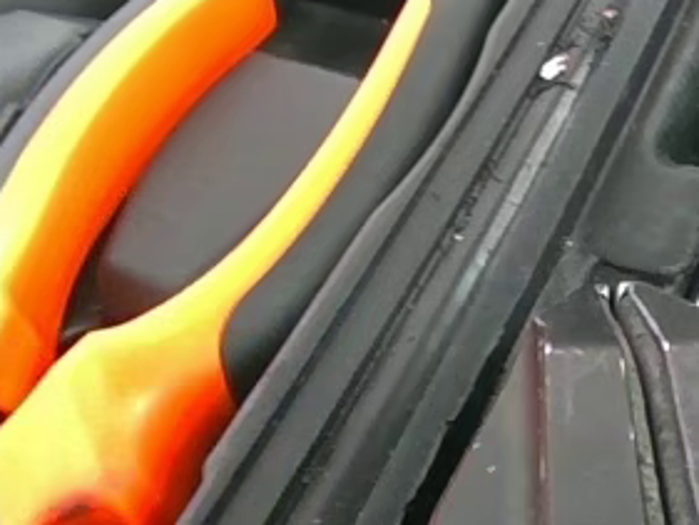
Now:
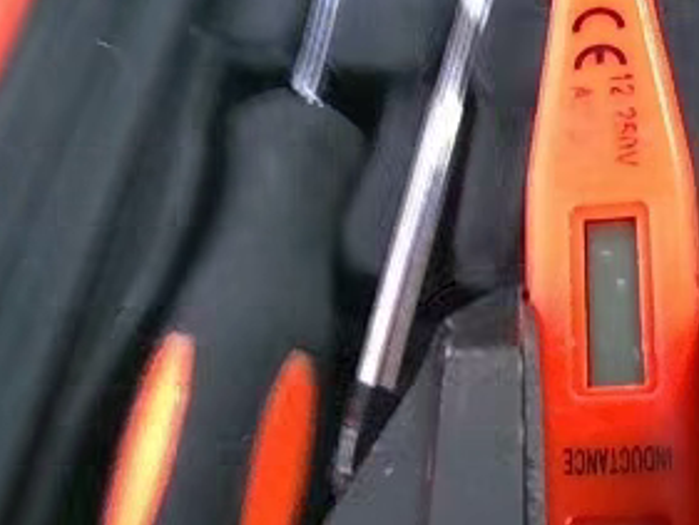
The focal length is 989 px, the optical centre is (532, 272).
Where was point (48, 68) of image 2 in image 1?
[384, 253]
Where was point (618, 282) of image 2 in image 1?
out of view
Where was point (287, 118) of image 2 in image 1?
hidden
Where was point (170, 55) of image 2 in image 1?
[542, 269]
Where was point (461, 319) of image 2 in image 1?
on the gripper
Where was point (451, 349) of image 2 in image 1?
on the gripper
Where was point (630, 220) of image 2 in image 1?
out of view
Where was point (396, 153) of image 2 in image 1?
out of view
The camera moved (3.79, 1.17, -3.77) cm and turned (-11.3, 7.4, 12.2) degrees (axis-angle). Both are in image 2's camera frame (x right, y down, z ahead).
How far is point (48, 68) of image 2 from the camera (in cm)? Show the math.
Same point in image 1: (384, 253)
Lens distortion: small
Without the rotation = (384, 253) rotated by (11.3, -7.4, -12.2) degrees = (224, 100)
Disparity in x = 224 - 48 = 176 px
Pixels from centre = 224 - 532 = -308 px
Depth = (focal length × move right - pixels from centre × move ahead) / disparity = (989 × 3.79 - (-308) × (-3.77)) / 176 = (3748.31 - 1161.16) / 176 = 2587.15 / 176 = 14.7 cm
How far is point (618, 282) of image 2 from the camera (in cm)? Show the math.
Same point in image 1: out of view, so can't triangulate
Depth ≈ 9.0 cm
